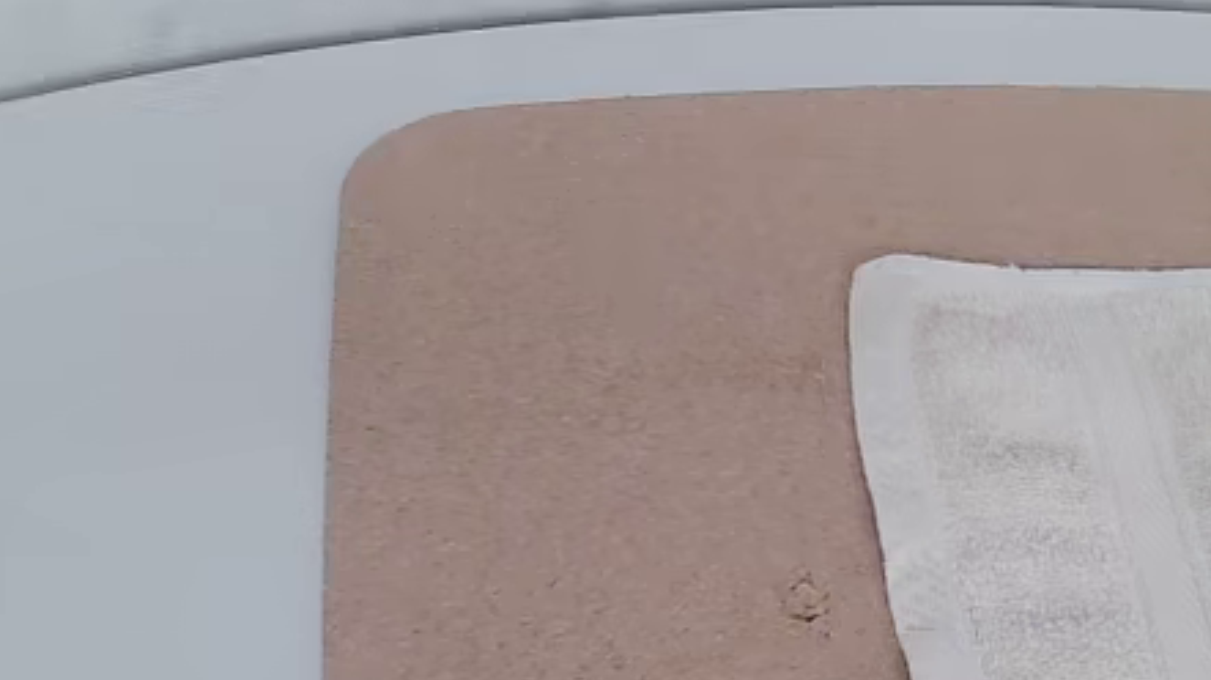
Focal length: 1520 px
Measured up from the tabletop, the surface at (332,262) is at 0.000 meters.
